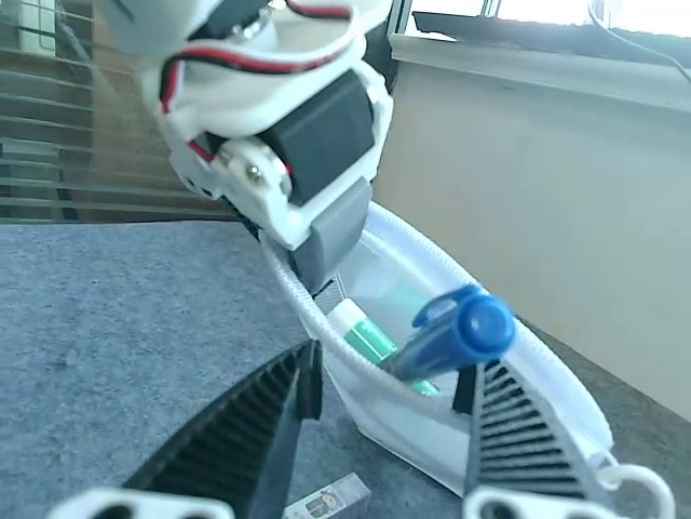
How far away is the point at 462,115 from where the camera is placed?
60.6 cm

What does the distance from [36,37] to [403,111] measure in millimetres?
445

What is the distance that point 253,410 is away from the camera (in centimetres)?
10.0

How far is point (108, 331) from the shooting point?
0.37m

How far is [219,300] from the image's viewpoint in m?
0.45

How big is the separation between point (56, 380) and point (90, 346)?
1.60 inches

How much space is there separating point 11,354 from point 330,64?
32.0 cm

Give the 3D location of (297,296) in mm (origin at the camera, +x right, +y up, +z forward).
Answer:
(-22, -13, 177)

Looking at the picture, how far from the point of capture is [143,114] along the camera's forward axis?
59.4cm

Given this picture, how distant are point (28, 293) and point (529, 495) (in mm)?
439

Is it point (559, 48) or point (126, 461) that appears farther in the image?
point (559, 48)

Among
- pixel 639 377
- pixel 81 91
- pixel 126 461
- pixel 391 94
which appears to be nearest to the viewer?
pixel 126 461

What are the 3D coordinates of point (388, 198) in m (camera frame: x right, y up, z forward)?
(0.044, 0.093, 0.732)

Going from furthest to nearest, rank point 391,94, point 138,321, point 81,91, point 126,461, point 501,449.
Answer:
point 391,94 → point 81,91 → point 138,321 → point 126,461 → point 501,449

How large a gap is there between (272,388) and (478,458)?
46 mm

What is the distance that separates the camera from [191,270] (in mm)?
494

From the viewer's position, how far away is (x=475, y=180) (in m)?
0.60

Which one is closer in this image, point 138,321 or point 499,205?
point 138,321

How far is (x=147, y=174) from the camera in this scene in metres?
0.62

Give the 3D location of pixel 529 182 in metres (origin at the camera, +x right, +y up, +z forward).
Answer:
(0.188, 0.085, 0.536)

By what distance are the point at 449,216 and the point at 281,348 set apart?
32.6 cm

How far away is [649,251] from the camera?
1.446 feet

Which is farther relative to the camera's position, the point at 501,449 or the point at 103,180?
the point at 103,180
